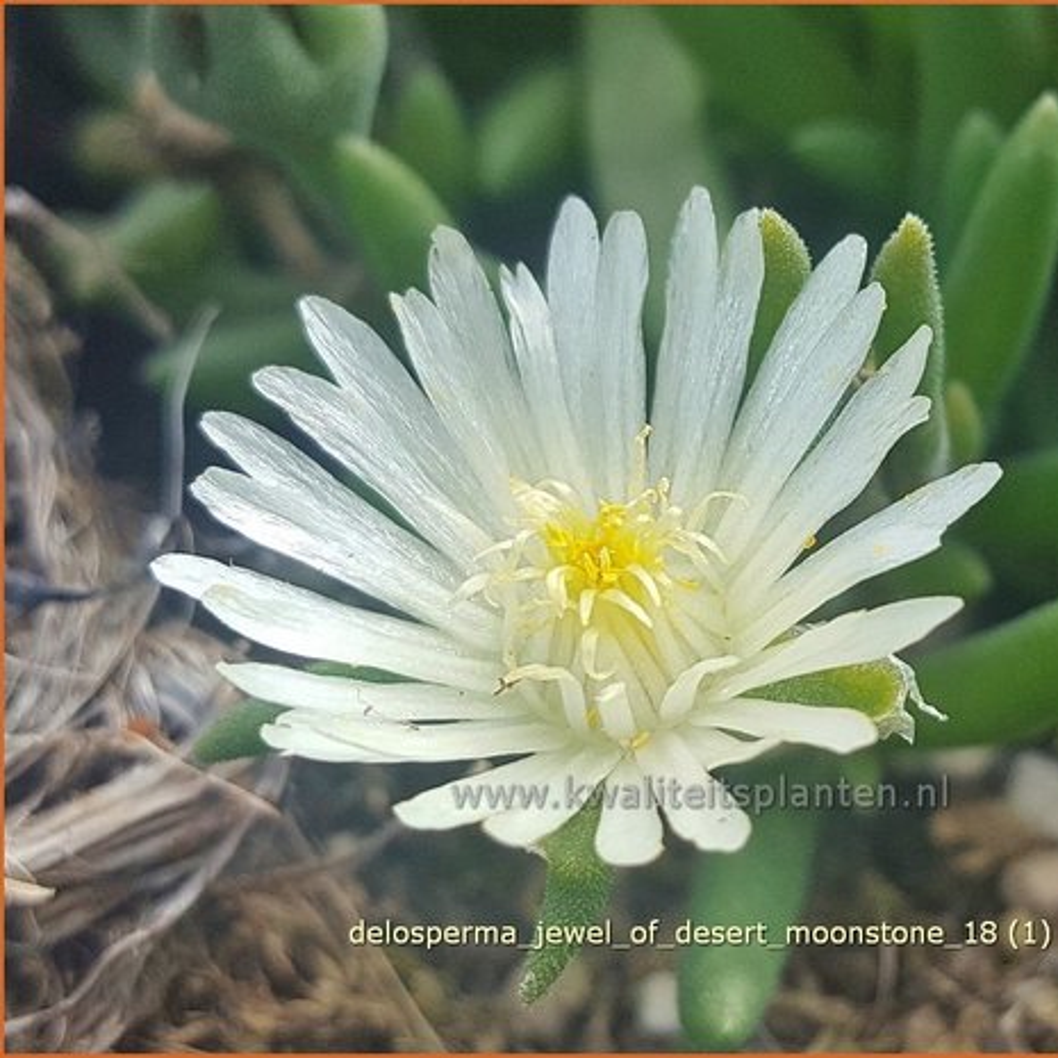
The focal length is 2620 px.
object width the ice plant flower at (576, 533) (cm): 3.5
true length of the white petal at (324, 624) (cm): 1.5
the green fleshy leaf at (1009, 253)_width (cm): 0.5
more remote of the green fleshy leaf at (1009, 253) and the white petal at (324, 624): green fleshy leaf
